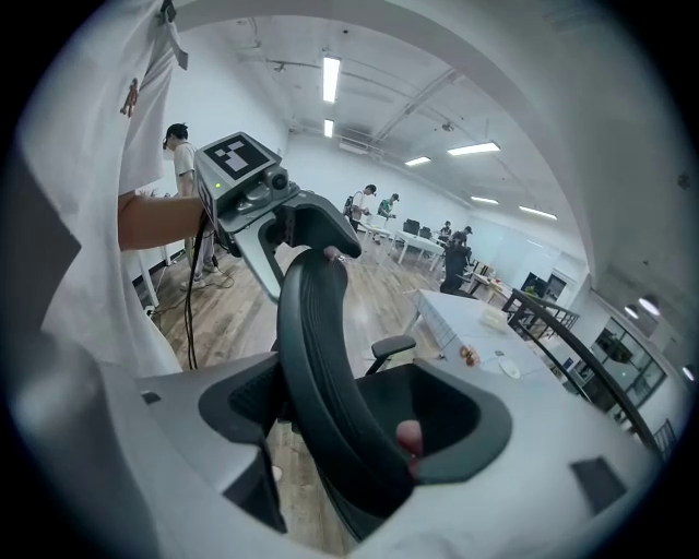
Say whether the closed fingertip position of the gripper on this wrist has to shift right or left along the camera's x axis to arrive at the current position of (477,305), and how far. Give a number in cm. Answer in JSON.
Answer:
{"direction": "right", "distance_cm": 108.4}

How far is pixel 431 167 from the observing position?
472.7cm

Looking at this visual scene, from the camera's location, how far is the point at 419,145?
3.908m

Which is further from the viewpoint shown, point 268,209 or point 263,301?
point 263,301

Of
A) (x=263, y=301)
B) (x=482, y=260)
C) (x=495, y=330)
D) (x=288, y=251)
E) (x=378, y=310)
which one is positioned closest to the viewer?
(x=495, y=330)

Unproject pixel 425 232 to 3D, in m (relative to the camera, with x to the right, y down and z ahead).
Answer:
(2.795, -1.606, 5.612)

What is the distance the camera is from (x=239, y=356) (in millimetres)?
1014

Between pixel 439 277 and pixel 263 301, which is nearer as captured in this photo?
pixel 263 301

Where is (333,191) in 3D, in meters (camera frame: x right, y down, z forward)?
(-0.478, -2.707, 4.956)

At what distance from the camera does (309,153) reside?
443.2 centimetres

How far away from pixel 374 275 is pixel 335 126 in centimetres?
455.5

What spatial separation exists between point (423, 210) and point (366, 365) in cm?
567.2

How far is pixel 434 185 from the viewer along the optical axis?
16.403 ft

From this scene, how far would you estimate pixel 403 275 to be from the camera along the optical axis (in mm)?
3356

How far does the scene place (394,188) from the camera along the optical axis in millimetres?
5022

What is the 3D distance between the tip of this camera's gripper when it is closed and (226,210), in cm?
17.5

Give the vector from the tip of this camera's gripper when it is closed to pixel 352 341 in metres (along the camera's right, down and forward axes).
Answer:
(0.041, 0.564, 1.397)

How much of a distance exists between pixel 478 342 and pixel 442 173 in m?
6.272

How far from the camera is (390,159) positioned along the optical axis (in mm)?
4632

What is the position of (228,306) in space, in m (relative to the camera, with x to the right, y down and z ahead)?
(-1.152, 0.291, 1.380)

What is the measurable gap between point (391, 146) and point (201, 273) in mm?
5826

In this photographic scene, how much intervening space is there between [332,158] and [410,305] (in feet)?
15.999

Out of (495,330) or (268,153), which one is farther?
(495,330)

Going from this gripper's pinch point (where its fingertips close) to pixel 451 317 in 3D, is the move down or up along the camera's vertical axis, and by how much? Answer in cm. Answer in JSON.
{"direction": "down", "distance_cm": 19.1}

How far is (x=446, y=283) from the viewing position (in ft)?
7.122

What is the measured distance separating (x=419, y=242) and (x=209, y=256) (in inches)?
156.14

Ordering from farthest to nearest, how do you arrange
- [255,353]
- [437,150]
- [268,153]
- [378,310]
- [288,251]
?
[437,150], [288,251], [378,310], [255,353], [268,153]
